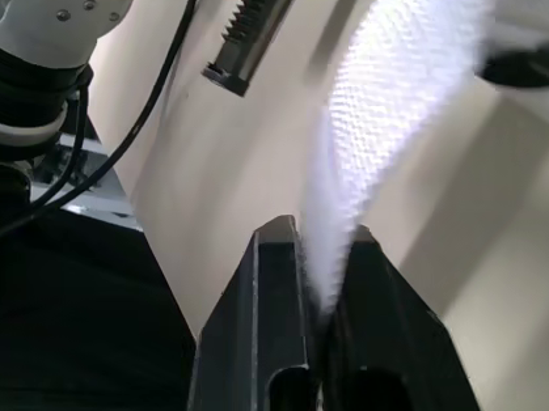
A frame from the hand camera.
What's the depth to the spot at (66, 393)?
~70.9 centimetres

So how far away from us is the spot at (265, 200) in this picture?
~19.1 centimetres

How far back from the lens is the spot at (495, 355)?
~11.1 centimetres

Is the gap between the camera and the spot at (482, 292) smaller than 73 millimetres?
No

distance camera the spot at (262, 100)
~20.4 centimetres

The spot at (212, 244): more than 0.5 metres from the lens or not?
No

